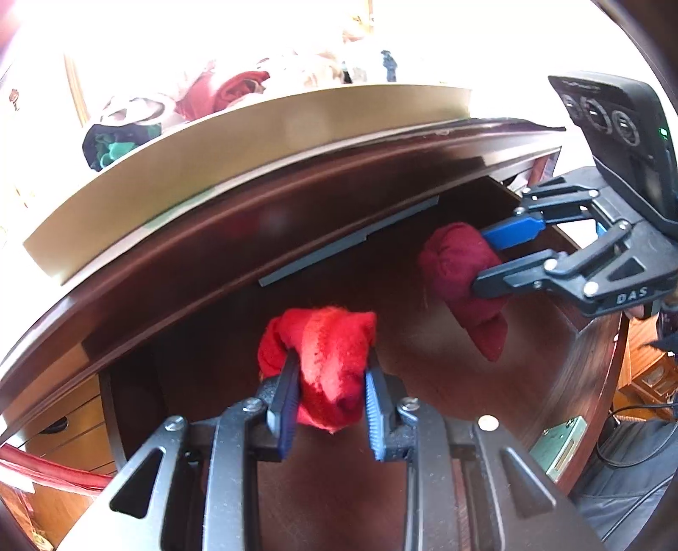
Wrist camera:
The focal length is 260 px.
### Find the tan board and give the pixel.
(x=254, y=139)

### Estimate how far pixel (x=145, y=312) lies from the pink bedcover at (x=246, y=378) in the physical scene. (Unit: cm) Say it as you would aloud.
can't see any pink bedcover

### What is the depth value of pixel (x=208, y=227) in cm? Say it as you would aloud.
nine centimetres

